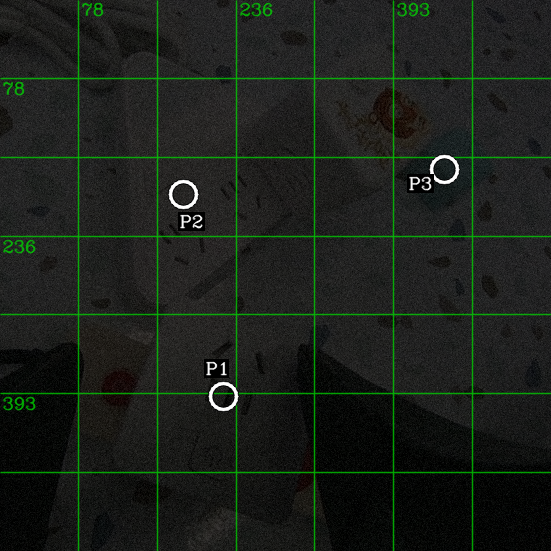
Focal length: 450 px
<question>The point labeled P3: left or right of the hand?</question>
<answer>Right</answer>
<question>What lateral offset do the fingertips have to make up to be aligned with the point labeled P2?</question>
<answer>Left by 0.6 centimetres</answer>
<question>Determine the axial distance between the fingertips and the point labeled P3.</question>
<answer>Around 16.0 centimetres</answer>
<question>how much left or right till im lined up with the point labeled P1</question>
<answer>Right by 1.1 centimetres</answer>
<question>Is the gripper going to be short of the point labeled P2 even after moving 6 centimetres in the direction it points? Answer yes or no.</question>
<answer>Yes</answer>
